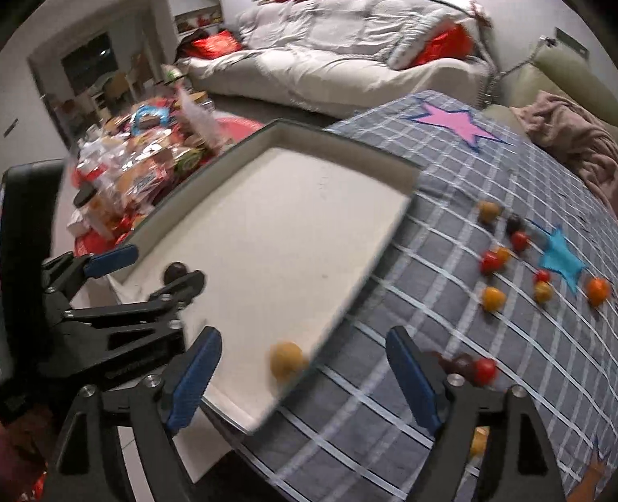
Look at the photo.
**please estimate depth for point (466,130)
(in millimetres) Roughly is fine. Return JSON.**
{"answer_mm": 374}

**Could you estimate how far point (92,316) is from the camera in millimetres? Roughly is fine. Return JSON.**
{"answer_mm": 86}

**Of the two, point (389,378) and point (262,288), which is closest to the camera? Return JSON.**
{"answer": "point (389,378)"}

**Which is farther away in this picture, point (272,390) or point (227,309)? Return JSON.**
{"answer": "point (227,309)"}

